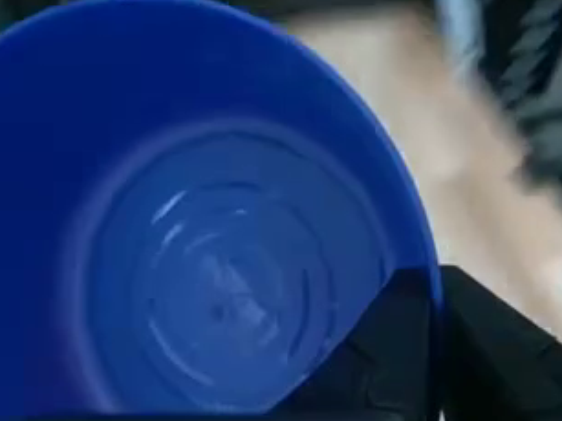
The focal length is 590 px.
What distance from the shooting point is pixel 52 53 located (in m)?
0.130

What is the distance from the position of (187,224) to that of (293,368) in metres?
0.044

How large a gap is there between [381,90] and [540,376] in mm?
504

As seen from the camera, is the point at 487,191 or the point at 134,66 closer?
the point at 134,66

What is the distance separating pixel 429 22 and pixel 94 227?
53.7 cm

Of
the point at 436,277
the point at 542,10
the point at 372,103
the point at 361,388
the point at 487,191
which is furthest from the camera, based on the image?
the point at 542,10

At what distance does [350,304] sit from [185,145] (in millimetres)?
56

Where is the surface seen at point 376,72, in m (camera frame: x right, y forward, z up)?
(0.092, 0.562, 0.133)

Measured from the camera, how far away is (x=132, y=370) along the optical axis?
15.8 cm

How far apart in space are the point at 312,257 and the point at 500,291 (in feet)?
1.010

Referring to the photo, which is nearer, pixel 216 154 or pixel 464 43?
pixel 216 154

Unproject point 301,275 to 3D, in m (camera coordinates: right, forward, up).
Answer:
(0.005, 0.145, -0.016)

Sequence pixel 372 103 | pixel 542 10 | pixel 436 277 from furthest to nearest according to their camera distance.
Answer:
pixel 542 10
pixel 372 103
pixel 436 277

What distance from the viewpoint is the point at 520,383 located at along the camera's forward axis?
6.2 centimetres

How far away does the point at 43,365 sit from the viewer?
15.3 cm

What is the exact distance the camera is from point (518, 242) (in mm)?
434

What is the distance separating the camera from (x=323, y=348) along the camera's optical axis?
0.467 feet

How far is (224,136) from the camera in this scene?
0.488ft

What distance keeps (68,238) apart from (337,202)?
0.068 m

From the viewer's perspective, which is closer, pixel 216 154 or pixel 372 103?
pixel 216 154

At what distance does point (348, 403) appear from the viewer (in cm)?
6.0

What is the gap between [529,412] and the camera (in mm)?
56

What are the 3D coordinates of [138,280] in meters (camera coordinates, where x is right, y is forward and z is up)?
(-0.035, 0.159, -0.018)
